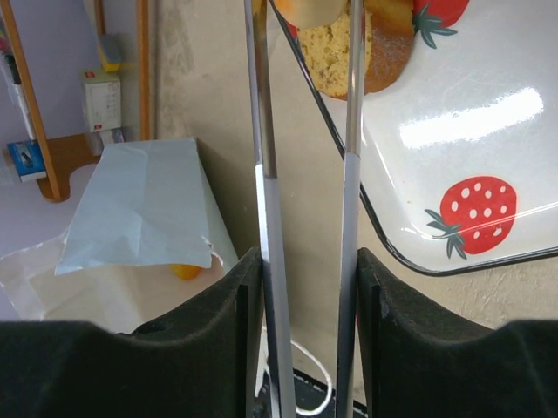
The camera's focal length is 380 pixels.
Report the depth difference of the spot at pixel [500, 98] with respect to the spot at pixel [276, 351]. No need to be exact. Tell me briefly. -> I'd say 67 millimeters.
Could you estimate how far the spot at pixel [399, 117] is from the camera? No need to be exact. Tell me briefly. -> 245 millimeters or so.
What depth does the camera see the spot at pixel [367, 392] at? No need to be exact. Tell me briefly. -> I'd estimate 112 millimeters.
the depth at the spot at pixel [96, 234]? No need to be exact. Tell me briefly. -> Roughly 341 millimeters.
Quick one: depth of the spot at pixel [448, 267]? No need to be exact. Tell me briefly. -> I'd say 231 millimeters.
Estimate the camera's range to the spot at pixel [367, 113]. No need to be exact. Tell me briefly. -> Close to 266 millimeters.
